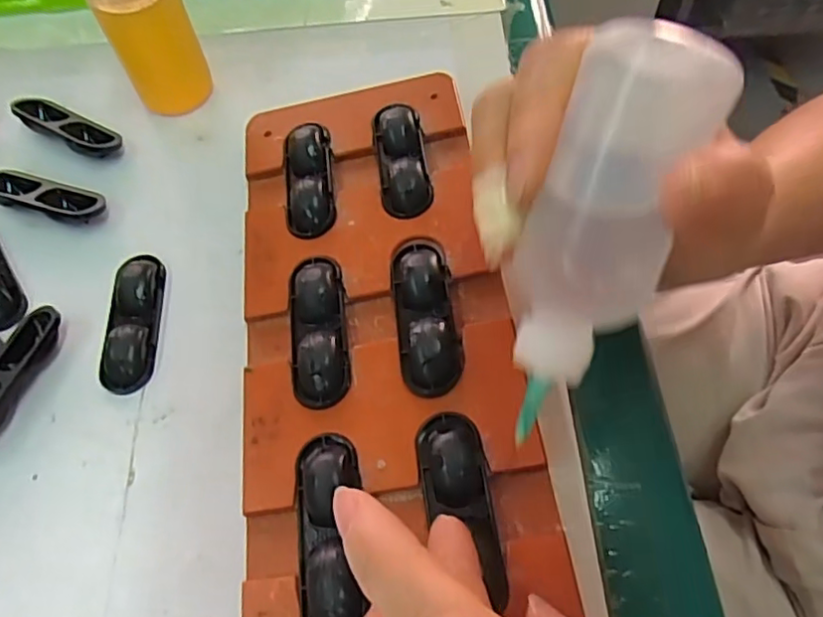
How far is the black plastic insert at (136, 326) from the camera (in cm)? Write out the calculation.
Opposite edges: (146, 255), (121, 396)
Actual size ~ 5.7 cm
Apparent size = sqrt((146 - 121)**2 + (396 - 255)**2) = 143 px
Focal length ~ 610 px
Distance from the camera = focal length * actual size / apparent size = 610 * 5.7 / 143 = 24.3 cm
